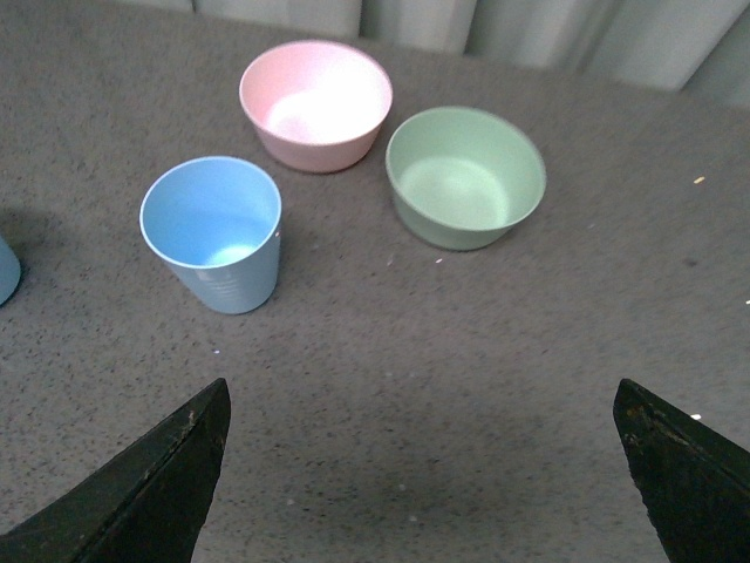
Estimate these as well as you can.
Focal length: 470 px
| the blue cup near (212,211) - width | 92 mm |
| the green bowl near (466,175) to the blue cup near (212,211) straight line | 212 mm |
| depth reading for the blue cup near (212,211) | 303 mm |
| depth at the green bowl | 398 mm |
